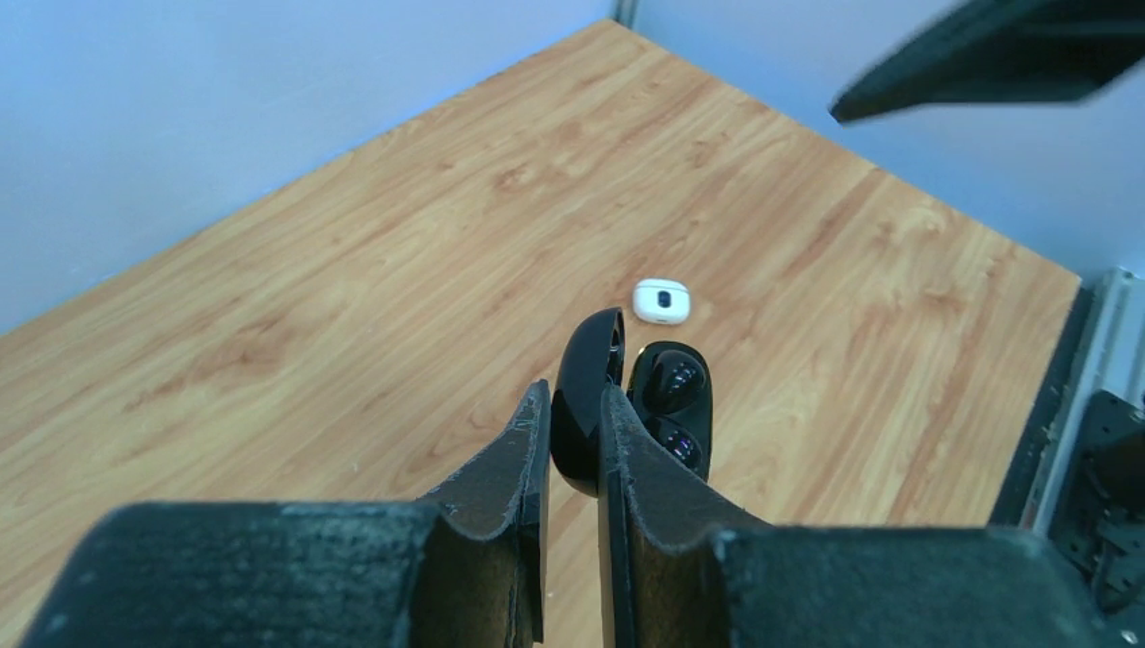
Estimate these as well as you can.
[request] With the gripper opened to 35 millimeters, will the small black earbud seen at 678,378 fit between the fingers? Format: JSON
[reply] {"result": true}
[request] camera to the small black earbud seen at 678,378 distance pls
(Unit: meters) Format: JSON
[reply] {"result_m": 0.156}
